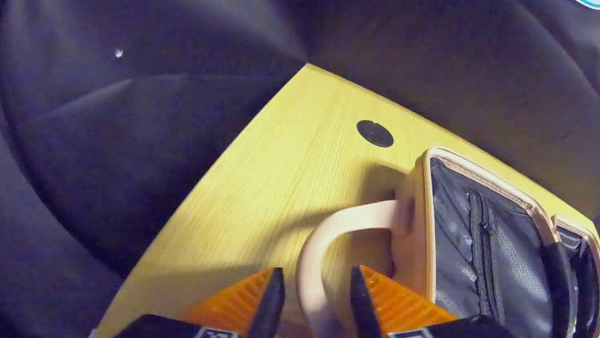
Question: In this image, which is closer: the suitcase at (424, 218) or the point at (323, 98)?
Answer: The suitcase at (424, 218) is the nearer one.

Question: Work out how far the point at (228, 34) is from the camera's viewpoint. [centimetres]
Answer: Somewhere near 30.5 cm.

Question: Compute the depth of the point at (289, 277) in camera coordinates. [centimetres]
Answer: It's roughly 16.6 cm from the lens.

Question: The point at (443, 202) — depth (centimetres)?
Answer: The point at (443, 202) sits about 20.1 cm away.

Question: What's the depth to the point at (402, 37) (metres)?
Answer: Maybe 0.282 m.

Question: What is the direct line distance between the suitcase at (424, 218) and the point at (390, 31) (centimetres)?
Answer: They're about 27.7 cm apart.

